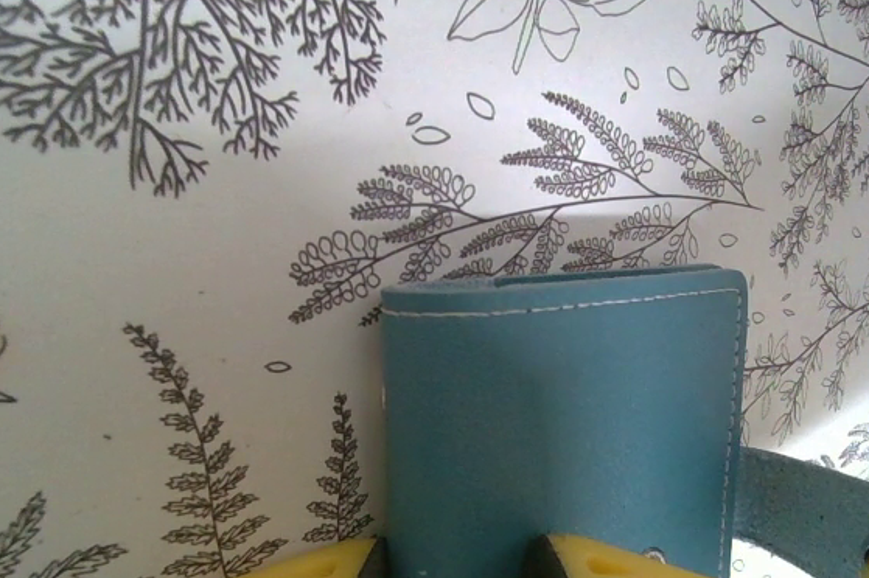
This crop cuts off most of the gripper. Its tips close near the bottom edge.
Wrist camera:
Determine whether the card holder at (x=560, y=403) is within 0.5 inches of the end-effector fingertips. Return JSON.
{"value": false}
